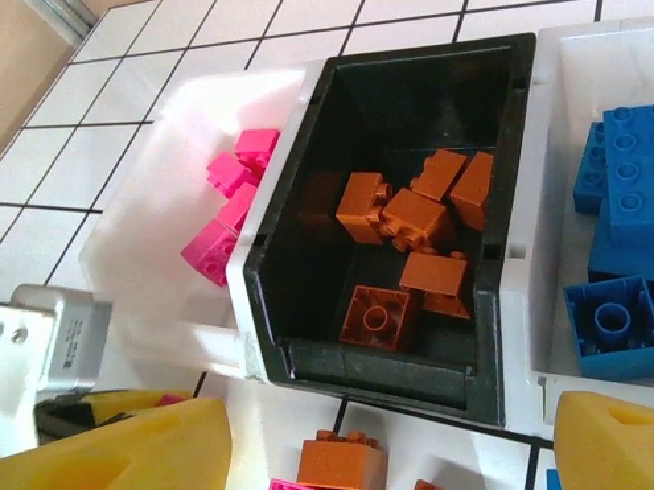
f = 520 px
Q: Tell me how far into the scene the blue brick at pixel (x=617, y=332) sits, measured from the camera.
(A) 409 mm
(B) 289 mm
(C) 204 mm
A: C
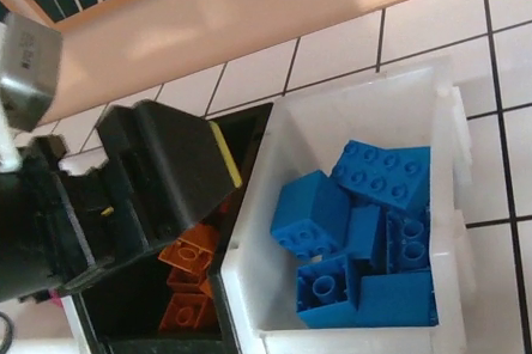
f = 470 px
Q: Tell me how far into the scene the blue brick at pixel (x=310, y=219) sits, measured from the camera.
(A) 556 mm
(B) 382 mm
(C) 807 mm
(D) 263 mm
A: D
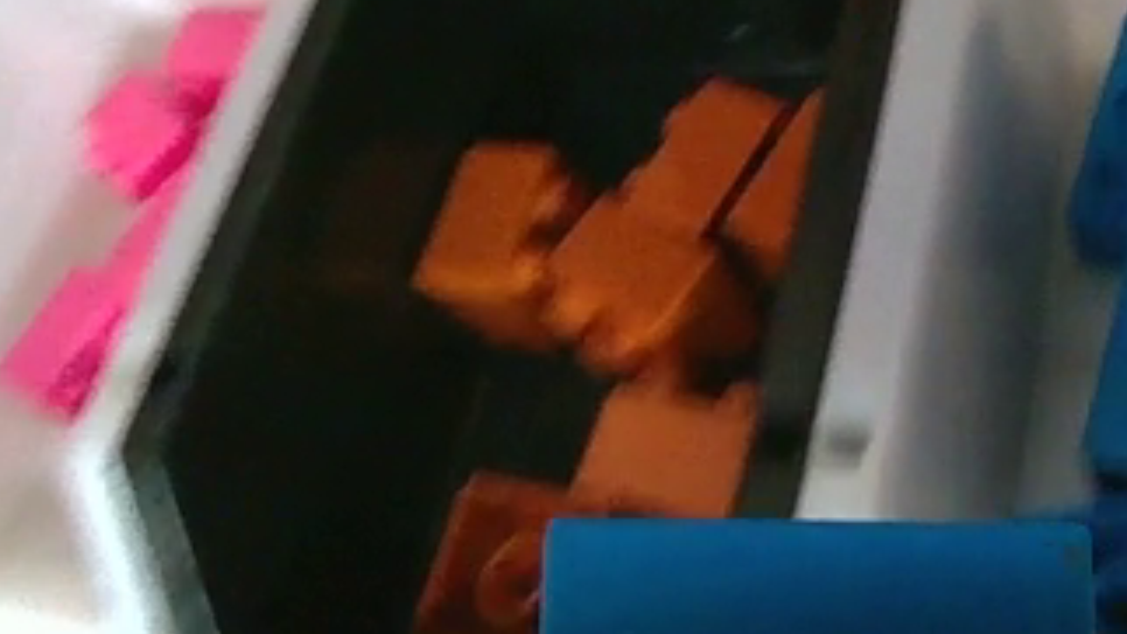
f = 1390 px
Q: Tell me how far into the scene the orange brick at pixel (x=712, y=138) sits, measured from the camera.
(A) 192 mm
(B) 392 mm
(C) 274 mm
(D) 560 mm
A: C
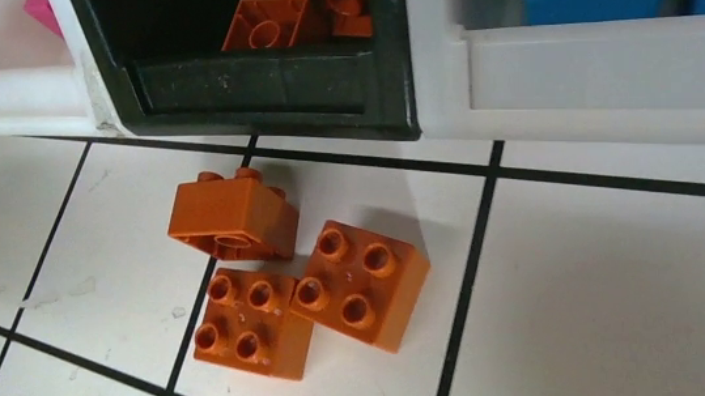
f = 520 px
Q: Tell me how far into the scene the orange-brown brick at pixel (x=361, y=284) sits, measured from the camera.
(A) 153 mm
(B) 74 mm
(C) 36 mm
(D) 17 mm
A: A
